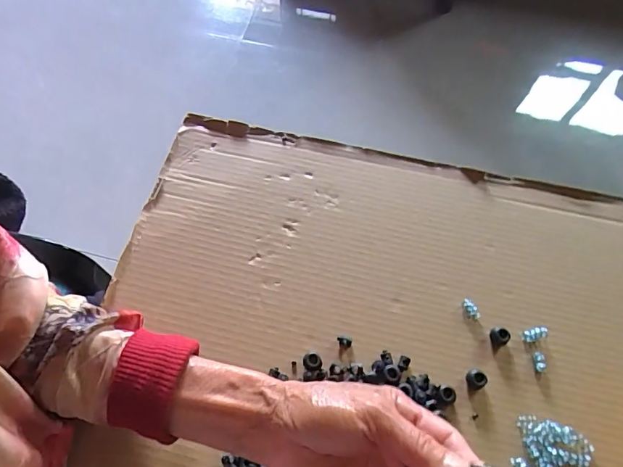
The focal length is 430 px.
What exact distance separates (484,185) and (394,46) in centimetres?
104.6

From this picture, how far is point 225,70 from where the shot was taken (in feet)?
4.29

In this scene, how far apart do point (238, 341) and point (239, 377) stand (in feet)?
0.30

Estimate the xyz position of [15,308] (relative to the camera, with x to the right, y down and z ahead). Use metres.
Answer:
(-0.183, 0.046, 0.255)

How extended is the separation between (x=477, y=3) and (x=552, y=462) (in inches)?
52.71

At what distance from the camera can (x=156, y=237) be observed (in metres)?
0.40

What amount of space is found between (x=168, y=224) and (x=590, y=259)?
393mm

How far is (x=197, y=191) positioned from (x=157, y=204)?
0.04 meters

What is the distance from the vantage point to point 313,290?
1.268 feet

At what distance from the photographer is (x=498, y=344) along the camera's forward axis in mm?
369

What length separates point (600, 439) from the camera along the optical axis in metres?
0.34

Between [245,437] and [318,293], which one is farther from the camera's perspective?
[318,293]

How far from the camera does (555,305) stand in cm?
38.9

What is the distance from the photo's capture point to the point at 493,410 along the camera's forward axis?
34.9 centimetres

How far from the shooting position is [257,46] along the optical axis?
4.208 feet

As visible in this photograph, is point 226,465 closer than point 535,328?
Yes

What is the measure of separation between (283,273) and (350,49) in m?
1.09

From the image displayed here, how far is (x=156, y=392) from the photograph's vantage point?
26.6cm

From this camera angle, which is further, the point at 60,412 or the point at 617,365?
the point at 617,365

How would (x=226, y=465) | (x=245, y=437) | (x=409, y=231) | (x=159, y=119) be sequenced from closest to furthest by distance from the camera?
(x=245, y=437), (x=226, y=465), (x=409, y=231), (x=159, y=119)

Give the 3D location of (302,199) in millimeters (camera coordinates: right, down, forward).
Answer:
(-9, -33, 426)

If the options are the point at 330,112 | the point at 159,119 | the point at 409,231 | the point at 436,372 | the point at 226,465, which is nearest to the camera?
the point at 226,465

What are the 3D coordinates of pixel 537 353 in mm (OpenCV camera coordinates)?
(185, 99, 366)
